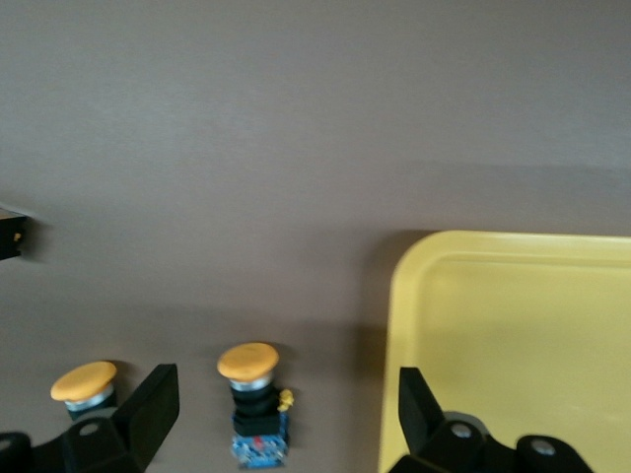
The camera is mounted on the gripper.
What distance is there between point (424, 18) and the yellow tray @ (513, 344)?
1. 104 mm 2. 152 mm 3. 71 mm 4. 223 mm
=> 4
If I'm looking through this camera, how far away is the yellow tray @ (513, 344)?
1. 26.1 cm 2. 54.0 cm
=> 1
